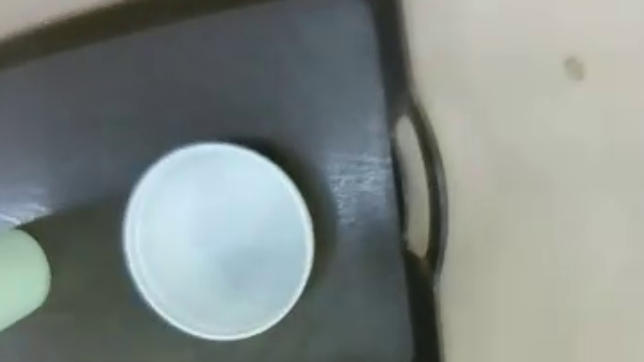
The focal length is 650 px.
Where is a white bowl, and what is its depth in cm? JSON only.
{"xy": [216, 222], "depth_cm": 39.7}
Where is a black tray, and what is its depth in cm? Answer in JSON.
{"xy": [38, 129], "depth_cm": 42.9}
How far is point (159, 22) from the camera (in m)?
0.40
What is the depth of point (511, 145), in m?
0.38
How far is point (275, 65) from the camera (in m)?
0.39
